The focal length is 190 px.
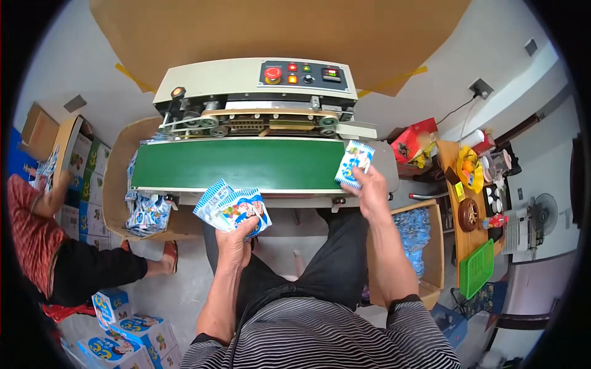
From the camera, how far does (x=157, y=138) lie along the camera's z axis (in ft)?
2.493

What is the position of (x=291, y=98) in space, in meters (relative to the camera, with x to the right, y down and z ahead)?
(-0.014, -0.197, 0.419)

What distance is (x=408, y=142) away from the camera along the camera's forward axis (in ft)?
3.069

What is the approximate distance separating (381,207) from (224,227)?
0.323 metres

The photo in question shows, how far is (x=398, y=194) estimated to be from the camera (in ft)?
4.092

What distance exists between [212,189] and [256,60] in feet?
1.165

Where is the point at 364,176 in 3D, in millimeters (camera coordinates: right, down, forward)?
(147, -9, 395)

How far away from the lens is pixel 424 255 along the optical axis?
72.1 cm

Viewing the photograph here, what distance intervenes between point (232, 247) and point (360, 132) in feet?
1.415

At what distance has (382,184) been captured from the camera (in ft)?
1.241

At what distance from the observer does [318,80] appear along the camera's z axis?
0.424 m

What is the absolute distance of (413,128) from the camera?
2.916ft

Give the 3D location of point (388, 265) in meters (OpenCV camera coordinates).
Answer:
(0.196, 0.182, 0.345)

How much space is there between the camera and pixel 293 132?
19.92 inches

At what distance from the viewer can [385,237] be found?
35.6 cm
